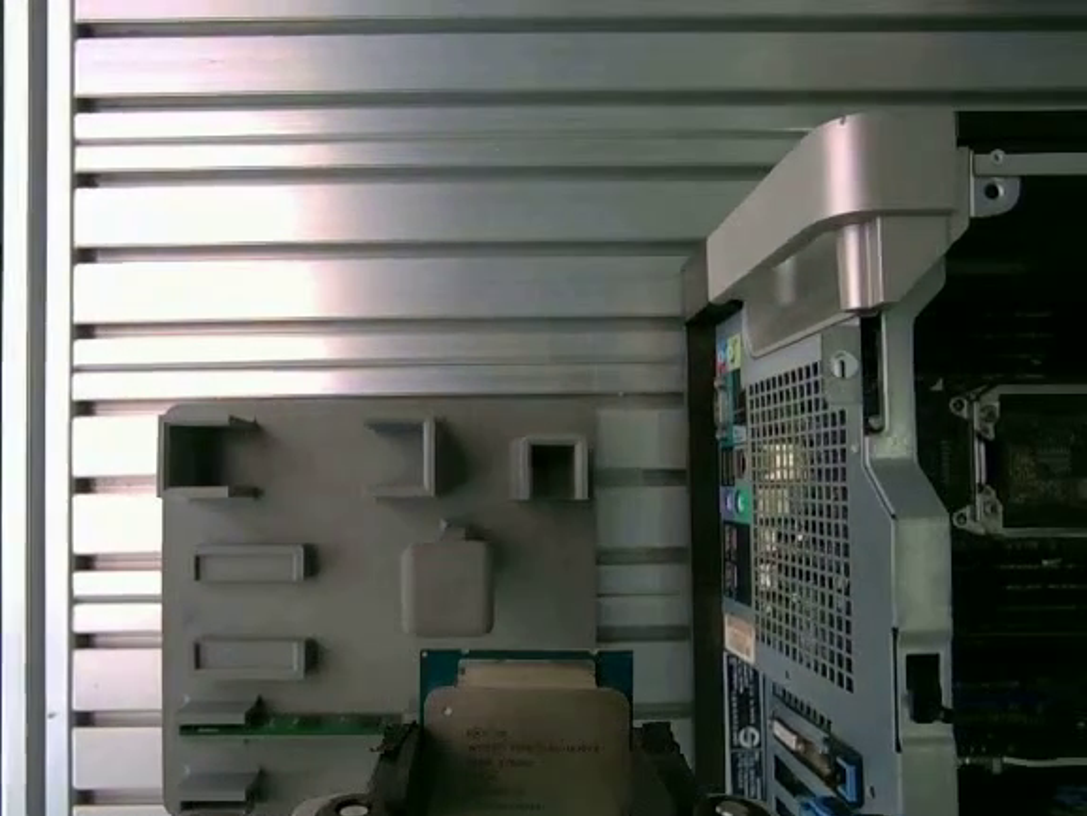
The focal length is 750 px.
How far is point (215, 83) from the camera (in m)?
0.389
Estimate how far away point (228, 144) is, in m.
0.388
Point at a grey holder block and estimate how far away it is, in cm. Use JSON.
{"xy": [549, 466], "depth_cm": 36.2}
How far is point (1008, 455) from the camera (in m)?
0.363
